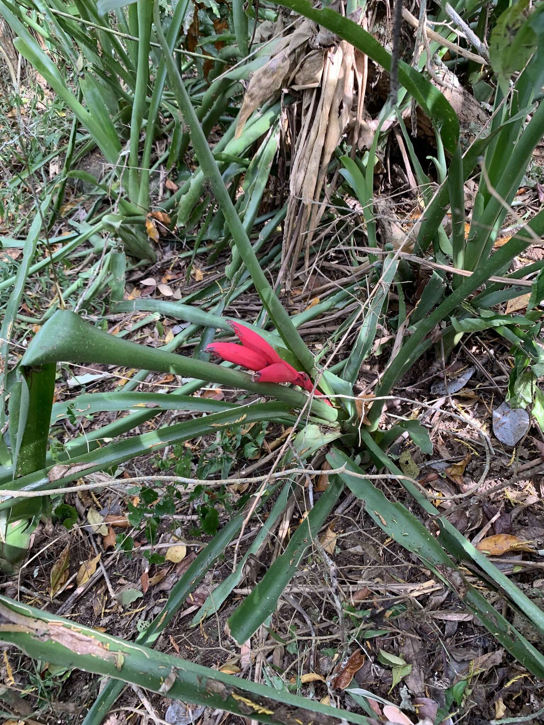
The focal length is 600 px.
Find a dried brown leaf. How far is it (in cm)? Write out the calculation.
Location: (263, 86)
Opposite edges: (234, 137), (288, 49)
Span in pixels = sqrt((288 - 234)^2 + (137 - 49)^2) = 103 px
Real span: about 19.0 cm
Distance from the camera = focal length * real span / span in pixels = 600 * 19.0 / 103 = 110.7 cm
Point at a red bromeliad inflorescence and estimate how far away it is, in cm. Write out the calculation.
Location: (260, 359)
Opposite edges: (212, 342), (329, 403)
Span in pixels = sqrt((329 - 212)^2 + (403 - 342)^2) = 132 px
Real span: about 18.6 cm
Distance from the camera = focal length * real span / span in pixels = 600 * 18.6 / 132 = 84.5 cm
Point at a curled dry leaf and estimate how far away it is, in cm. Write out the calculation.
Location: (502, 544)
Opposite edges: (476, 545), (533, 549)
Span in pixels = sqrt((533 - 476)^2 + (549 - 545)^2) = 57 px
Real span: about 8.7 cm
Distance from the camera = focal length * real span / span in pixels = 600 * 8.7 / 57 = 91.6 cm
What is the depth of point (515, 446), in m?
0.988
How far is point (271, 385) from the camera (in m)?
0.838
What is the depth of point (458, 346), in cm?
109.5
